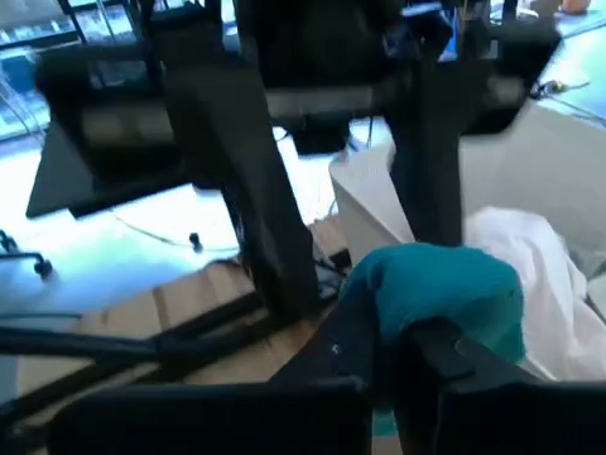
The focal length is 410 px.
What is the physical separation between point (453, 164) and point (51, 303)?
218.8 centimetres

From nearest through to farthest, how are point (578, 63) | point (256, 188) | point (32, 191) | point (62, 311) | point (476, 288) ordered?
point (476, 288) → point (256, 188) → point (32, 191) → point (62, 311) → point (578, 63)

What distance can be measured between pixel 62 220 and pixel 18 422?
88.84 inches

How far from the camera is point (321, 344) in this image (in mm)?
70

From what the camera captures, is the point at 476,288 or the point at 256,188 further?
the point at 256,188

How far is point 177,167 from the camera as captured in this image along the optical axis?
0.560ft

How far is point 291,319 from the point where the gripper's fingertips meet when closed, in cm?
47.8

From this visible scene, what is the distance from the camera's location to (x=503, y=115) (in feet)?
0.59

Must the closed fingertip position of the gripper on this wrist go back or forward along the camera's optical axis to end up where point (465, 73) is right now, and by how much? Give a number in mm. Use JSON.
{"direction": "forward", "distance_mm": 32}

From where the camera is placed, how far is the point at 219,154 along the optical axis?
14.3cm

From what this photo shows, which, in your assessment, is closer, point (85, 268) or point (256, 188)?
point (256, 188)

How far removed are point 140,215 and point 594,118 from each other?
2.78 meters

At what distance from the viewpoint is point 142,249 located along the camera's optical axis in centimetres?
215.8

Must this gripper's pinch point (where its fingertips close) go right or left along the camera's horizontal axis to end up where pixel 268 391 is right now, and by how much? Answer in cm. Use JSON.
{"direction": "left", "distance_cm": 2.5}

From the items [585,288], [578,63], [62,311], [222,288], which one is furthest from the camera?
[578,63]

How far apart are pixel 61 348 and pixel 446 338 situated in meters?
0.47

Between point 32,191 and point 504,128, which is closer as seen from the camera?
point 504,128

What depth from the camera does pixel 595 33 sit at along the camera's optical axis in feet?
11.32

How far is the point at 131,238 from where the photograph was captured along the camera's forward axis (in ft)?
7.35

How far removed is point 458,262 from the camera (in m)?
0.09

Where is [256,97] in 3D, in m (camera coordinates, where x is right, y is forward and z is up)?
(-0.014, 0.129, 0.040)

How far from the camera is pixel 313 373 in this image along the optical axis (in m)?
0.06

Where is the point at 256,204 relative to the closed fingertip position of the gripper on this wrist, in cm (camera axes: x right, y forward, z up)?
(-3.6, 1.8, 2.6)

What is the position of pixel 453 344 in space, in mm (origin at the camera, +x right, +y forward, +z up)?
(26, 68, -20)

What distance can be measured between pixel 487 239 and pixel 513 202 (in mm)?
218

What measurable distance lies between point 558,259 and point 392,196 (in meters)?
0.21

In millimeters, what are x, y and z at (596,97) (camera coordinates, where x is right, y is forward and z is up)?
(1983, 2562, 878)
